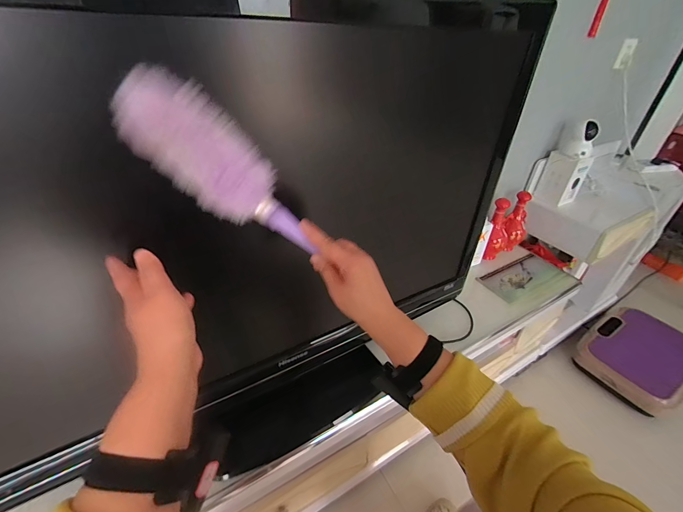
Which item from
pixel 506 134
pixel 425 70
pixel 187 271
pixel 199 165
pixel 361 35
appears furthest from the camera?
pixel 361 35

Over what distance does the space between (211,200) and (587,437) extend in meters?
1.631

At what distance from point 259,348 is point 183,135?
644 millimetres

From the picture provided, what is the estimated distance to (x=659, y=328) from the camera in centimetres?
142.9

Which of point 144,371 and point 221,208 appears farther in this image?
point 221,208

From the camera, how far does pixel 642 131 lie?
4.647 ft

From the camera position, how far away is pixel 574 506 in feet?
0.916

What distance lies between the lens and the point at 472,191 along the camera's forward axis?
76.5cm

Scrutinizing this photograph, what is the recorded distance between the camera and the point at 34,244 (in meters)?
0.631

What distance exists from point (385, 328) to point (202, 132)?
0.962ft

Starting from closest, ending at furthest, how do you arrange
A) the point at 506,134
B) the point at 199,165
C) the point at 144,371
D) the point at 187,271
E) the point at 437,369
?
the point at 144,371, the point at 199,165, the point at 437,369, the point at 506,134, the point at 187,271

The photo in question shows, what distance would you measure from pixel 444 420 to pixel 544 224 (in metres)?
1.052

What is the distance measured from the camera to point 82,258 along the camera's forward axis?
27.17 inches

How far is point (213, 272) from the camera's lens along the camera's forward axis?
81.6 cm

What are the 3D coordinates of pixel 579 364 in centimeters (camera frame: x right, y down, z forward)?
(95.5, 43.4, 129.8)

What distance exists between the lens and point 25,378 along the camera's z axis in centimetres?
57.5

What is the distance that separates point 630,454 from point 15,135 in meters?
2.040

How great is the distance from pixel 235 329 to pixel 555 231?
1.119 metres

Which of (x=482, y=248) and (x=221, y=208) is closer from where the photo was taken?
(x=221, y=208)

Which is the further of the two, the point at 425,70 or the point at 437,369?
the point at 425,70

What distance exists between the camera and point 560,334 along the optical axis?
137.7 cm

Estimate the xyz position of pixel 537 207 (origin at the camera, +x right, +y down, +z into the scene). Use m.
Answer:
(0.695, -0.171, 1.150)

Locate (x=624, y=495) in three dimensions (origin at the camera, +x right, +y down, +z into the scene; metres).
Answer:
(0.239, 0.203, 0.275)
